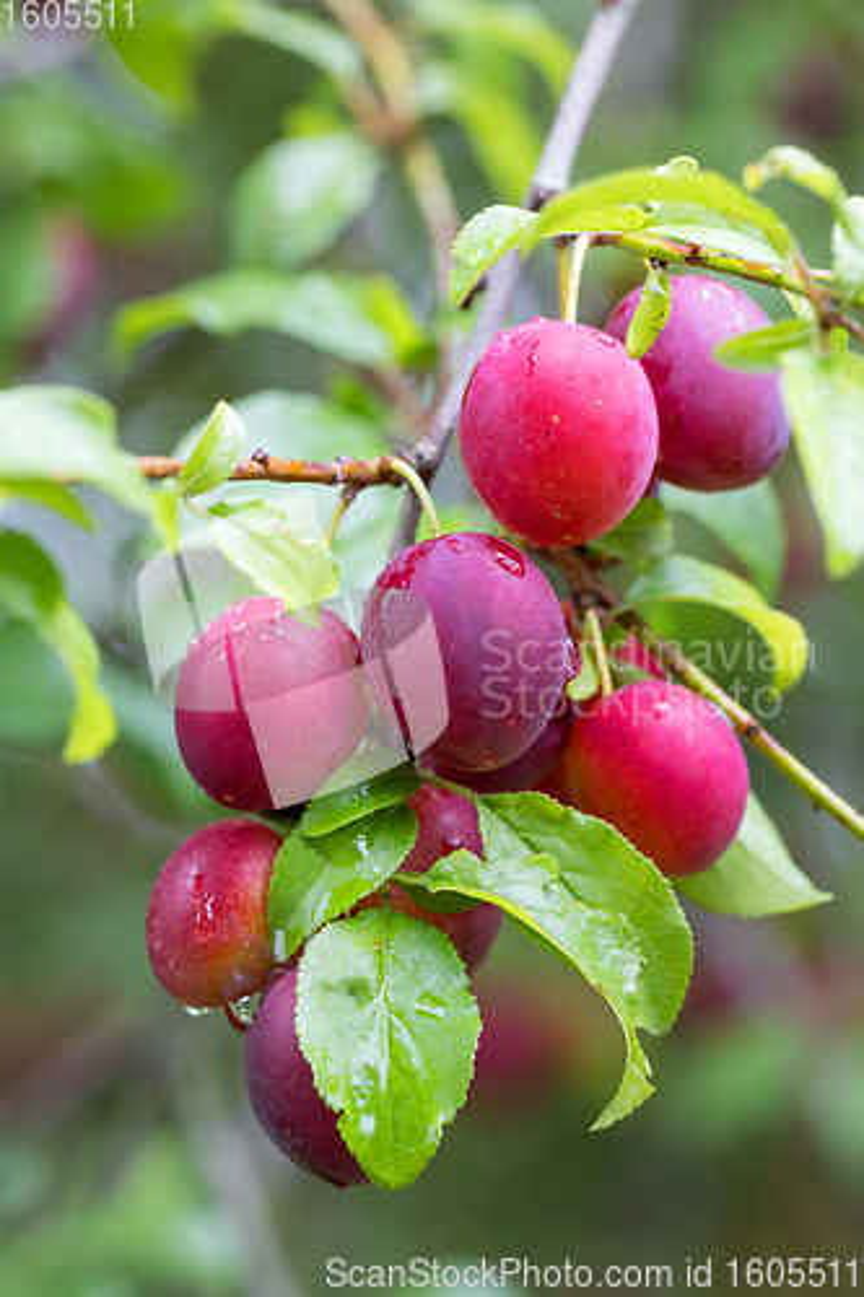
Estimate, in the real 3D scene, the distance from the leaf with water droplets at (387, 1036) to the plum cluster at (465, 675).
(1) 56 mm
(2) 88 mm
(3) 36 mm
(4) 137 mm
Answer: 1
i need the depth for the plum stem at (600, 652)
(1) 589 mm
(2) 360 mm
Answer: 2
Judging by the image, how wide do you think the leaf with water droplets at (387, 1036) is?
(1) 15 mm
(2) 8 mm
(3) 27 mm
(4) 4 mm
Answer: 3
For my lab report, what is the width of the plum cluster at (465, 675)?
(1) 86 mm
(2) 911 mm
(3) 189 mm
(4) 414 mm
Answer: 1
